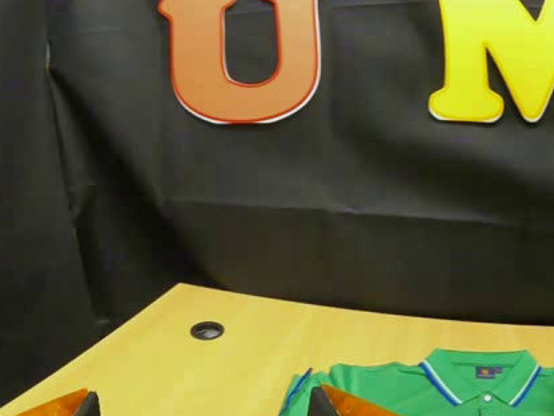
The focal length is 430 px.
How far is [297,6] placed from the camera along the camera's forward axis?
1.962 feet

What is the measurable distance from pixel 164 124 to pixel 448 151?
46.6cm

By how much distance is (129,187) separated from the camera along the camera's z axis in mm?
749

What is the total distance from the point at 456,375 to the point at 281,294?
346mm

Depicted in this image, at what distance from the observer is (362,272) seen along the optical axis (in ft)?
2.178

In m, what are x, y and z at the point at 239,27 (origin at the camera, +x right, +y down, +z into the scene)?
(-0.052, -0.334, 0.636)

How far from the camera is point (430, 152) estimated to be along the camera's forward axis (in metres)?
0.589

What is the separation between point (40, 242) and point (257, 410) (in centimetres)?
56.7

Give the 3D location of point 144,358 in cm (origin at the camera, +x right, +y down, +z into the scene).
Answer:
(-17.1, 22.7, 51.2)

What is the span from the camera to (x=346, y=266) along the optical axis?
0.671 meters

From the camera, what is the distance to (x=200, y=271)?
2.488ft

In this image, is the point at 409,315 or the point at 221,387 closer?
the point at 221,387

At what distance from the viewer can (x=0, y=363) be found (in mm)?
663

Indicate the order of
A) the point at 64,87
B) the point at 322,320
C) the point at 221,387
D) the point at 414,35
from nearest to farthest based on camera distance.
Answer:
the point at 221,387
the point at 414,35
the point at 322,320
the point at 64,87

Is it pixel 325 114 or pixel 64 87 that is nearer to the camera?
pixel 325 114

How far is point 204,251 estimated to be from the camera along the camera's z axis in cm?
74.2

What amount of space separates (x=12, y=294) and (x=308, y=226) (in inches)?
22.49

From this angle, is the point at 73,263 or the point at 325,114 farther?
the point at 73,263

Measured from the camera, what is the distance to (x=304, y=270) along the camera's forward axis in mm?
695

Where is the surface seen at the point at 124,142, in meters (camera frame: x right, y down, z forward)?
(-0.270, -0.137, 0.719)

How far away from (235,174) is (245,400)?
1.320ft

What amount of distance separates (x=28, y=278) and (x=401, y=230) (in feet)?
2.239

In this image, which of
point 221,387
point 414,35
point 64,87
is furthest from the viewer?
point 64,87
